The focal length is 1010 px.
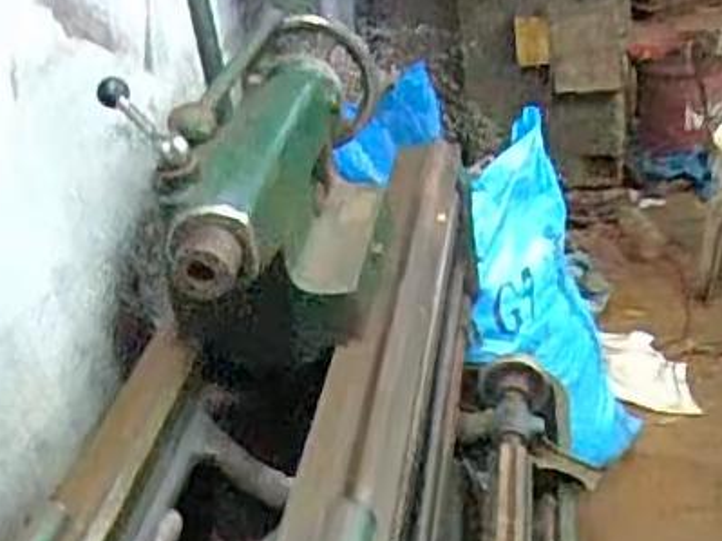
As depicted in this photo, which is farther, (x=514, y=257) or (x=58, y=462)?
(x=58, y=462)

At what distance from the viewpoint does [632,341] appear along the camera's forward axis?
96.50 inches

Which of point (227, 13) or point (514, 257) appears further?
point (227, 13)

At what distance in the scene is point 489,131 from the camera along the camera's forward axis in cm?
262.8

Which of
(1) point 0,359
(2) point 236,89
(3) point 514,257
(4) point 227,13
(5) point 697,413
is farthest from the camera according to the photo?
(4) point 227,13

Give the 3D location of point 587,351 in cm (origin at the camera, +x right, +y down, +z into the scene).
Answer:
(44.0, 15.8, 196.4)

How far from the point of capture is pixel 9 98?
1904mm

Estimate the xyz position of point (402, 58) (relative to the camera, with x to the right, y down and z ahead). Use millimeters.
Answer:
(102, -517, 2475)

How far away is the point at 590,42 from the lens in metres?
2.75

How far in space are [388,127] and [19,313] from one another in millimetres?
838

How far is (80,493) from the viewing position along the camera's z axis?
7.434 ft

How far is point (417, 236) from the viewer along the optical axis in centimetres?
119.3

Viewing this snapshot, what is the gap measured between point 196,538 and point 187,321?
0.23m

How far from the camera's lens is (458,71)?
257.1 centimetres

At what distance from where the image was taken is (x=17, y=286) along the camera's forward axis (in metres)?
2.04

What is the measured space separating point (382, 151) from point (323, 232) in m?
0.96

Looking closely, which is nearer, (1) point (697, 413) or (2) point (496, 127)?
(1) point (697, 413)

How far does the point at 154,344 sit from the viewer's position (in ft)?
7.72

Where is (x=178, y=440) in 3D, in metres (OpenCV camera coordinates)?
(-0.183, 0.170, 1.020)

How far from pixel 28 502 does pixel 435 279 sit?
123.5 centimetres

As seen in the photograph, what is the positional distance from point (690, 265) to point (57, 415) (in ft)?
5.51

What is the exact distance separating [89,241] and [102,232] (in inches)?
1.28

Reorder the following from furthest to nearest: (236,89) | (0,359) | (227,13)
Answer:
1. (227,13)
2. (0,359)
3. (236,89)
